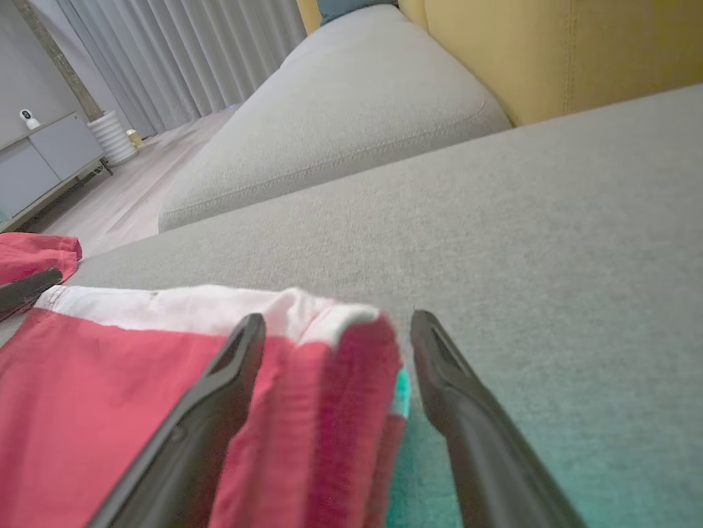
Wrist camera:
Estimate the distance that separates the spot at (154, 240) and the spot at (685, 422). Use inches. 15.3 in
Tell me how far into the scene the spot at (240, 143) sits, measured from the camera. Use inches. 24.0 in
How far would I have to move to get from the spot at (71, 16) to the spot at (445, 103) in a straight line in inches? 162.8 in
Compare the depth of the spot at (695, 104) and the spot at (154, 240). Which is farther? the spot at (154, 240)
The spot at (445, 103) and the spot at (71, 16): which one is nearer to the camera? the spot at (445, 103)
